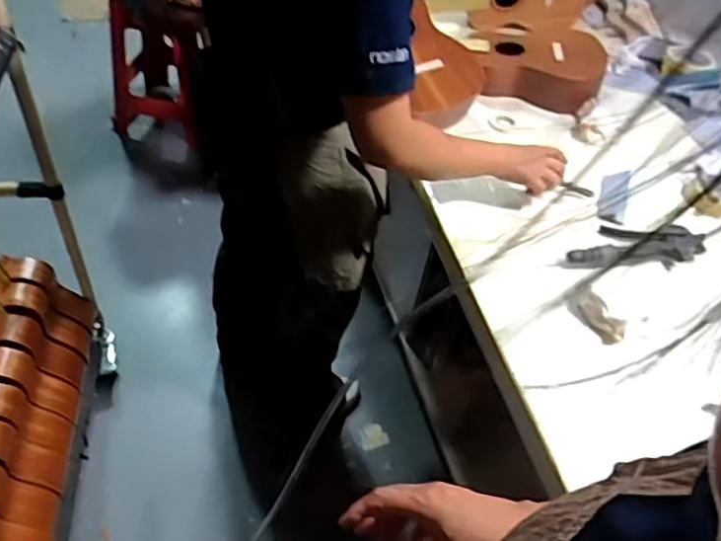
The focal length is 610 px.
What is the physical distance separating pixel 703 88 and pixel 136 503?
143.8 centimetres

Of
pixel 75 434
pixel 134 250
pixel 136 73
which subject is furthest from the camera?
pixel 136 73

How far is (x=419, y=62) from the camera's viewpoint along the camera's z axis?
1045mm

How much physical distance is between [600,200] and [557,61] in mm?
336

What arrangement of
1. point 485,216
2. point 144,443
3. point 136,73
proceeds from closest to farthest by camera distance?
1. point 485,216
2. point 144,443
3. point 136,73

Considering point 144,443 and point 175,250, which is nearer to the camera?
point 144,443

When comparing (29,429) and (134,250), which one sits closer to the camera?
(29,429)

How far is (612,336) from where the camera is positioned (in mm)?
810

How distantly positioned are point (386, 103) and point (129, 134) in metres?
1.707

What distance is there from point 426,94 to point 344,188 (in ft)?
0.709

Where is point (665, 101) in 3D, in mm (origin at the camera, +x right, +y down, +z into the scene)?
(600, -333, 1219)

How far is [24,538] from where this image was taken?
101.7 cm

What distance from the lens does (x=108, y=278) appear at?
178.3 centimetres

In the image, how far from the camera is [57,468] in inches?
44.99

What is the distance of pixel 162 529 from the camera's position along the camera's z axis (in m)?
1.294

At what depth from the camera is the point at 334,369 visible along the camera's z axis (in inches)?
62.65

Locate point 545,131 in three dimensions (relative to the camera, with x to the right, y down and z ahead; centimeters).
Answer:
(34.0, -25.5, 113.2)

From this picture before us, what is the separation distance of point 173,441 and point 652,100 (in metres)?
1.270

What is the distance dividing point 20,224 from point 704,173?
156.5cm

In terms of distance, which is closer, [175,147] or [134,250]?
[134,250]

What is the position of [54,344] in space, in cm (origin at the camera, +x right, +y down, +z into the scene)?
(-63.0, 15.1, 124.3)

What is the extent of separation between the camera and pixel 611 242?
0.909 m

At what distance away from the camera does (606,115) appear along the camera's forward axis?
114.6cm
